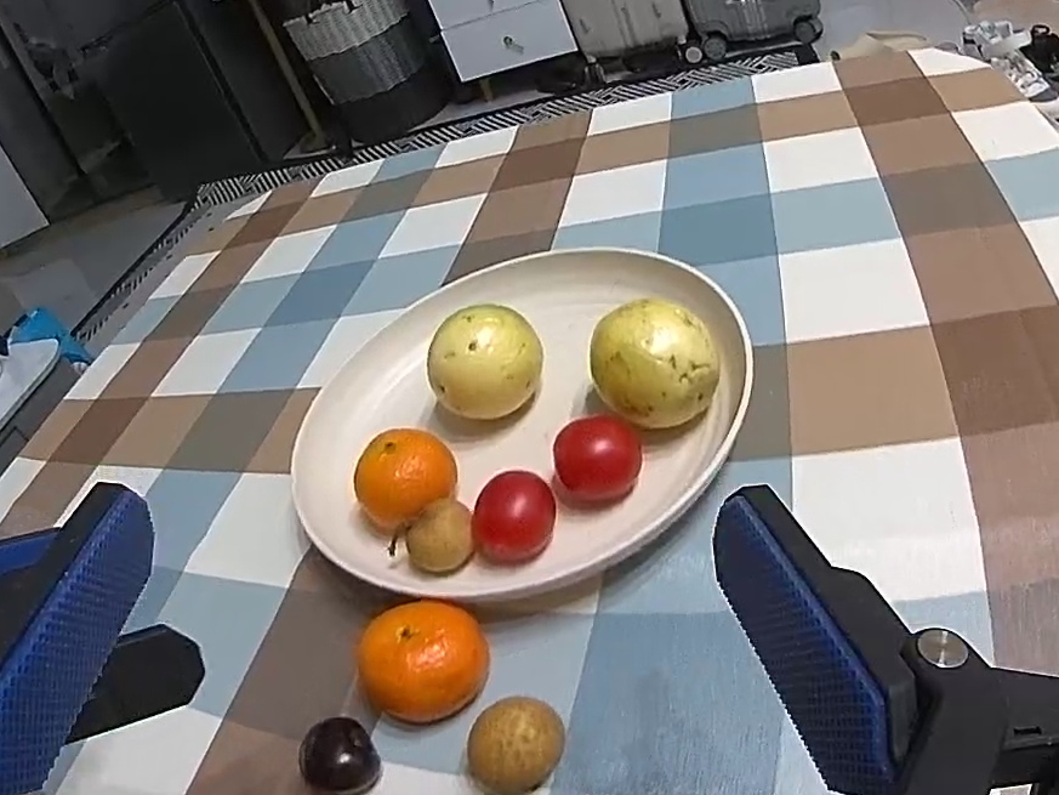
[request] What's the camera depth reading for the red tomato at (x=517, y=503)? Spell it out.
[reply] Two hundred forty-eight millimetres
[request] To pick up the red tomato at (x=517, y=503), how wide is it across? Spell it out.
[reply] Twenty-nine millimetres
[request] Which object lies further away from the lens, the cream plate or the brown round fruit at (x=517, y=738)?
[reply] The cream plate
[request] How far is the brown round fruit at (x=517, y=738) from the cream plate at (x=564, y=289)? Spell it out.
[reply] Two hundred thirty-two millimetres
